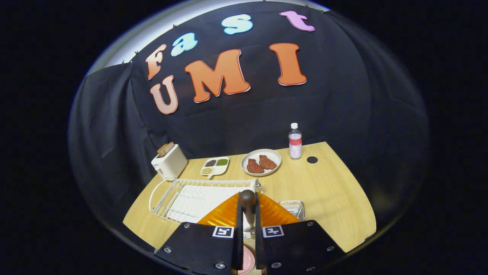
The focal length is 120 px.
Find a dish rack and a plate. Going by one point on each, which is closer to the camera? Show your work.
Dish rack: at (192, 197), depth: about 44.5 cm
Plate: at (272, 154), depth: about 63.2 cm
Comparison: 44.5 < 63.2
Answer: dish rack
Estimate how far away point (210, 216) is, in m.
0.084
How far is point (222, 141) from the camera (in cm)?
77.8
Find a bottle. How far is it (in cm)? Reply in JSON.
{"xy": [295, 135], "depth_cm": 51.2}
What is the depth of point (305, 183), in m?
0.411
